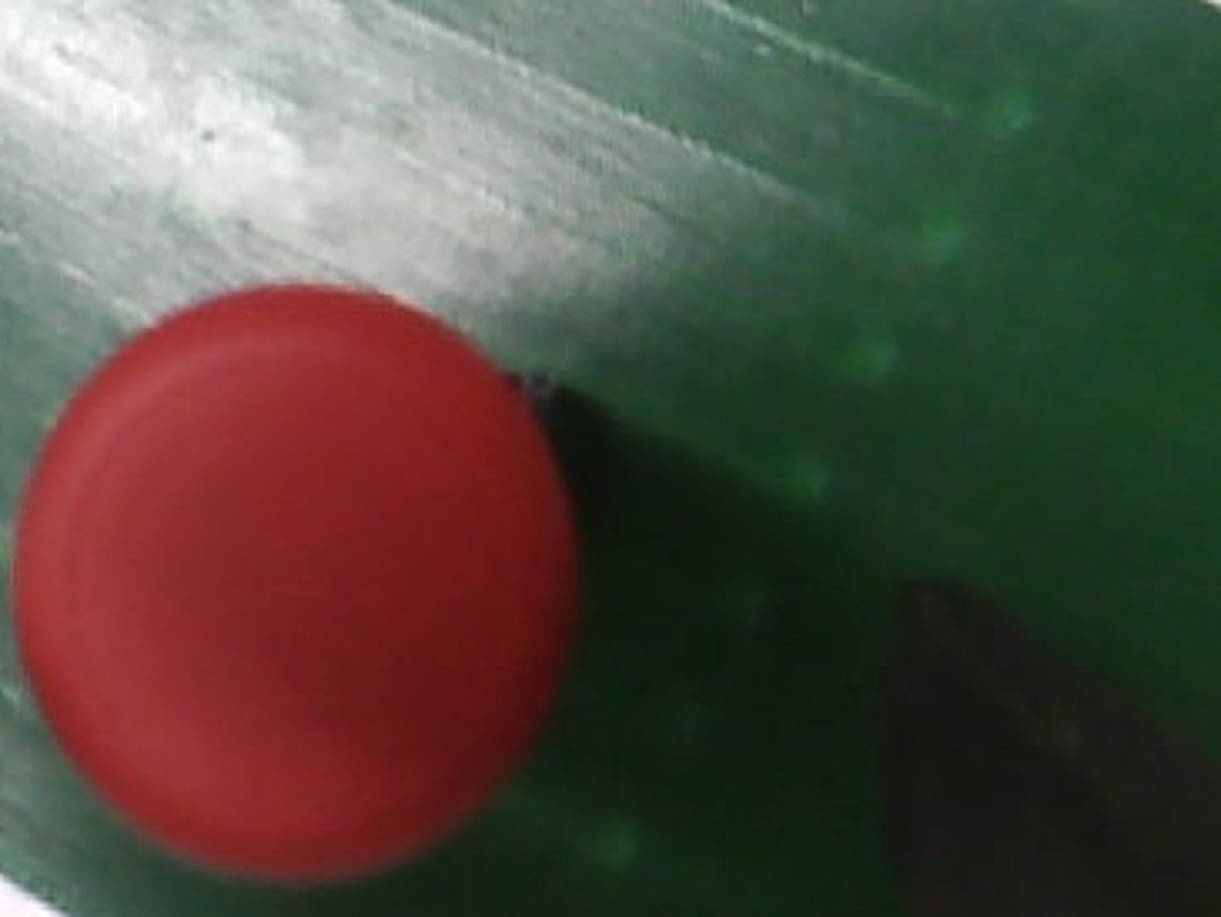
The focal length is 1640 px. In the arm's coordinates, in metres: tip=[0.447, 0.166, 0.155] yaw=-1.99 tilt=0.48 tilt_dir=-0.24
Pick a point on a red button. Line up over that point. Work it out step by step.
Red button: at (296, 570)
Spot straight below the gripper: (436, 731)
Offset right in the picture ≈ -0.008 m
Offset up in the picture ≈ 0.012 m
Picture right, in the arm's axes = (cos(yaw), sin(yaw)) = (cos(-1.99), sin(-1.99)) = (-0.407, -0.913)
Picture up, in the arm's axes = (-sin(yaw), cos(yaw)) = (0.913, -0.407)
Move = offset right · picture right + offset up · picture up = -0.008 · (-0.407, -0.913) + 0.012 · (0.913, -0.407) = (0.014, 0.002) m
New position = tip + move = (0.447, 0.166) + (0.014, 0.002) = (0.461, 0.168) m
Distance to move = √(0.014² + 0.002²) = 0.014 m
Lined up before moving (within 0.02 m)? 0.014 < 0.02, so yes
